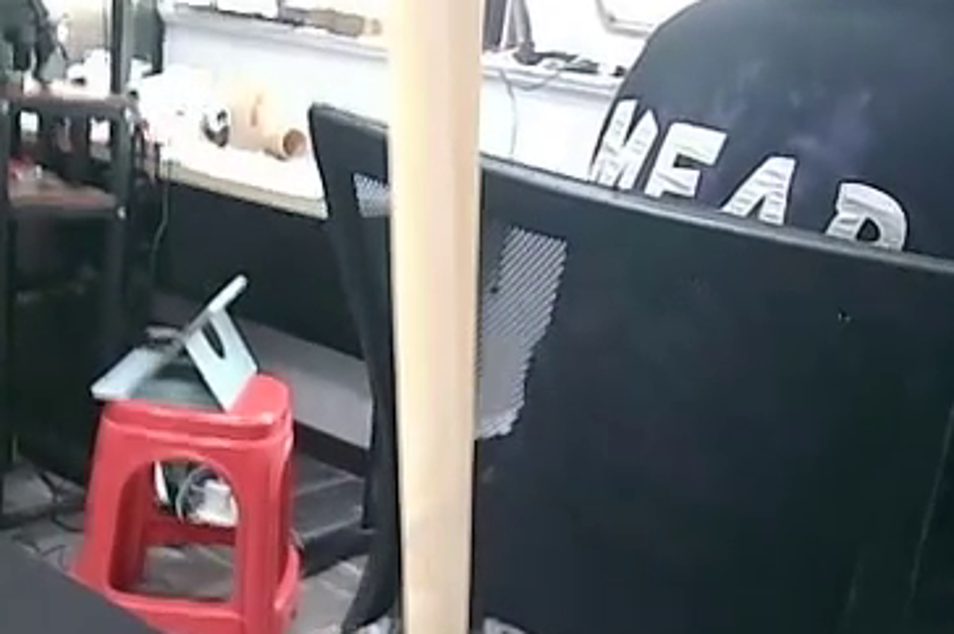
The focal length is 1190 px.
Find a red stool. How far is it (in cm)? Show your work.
Pixel: (242, 441)
Edges: (88, 501), (288, 531)
Span in pixels = √((288 - 88)² + (531 - 501)²) = 202 px
True span ≈ 21.7 cm
Depth = focal length · true span / span in pixels = 1190 · 21.7 / 202 = 127.8 cm
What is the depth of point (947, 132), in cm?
60.2
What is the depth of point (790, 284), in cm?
54.2
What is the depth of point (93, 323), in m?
1.545
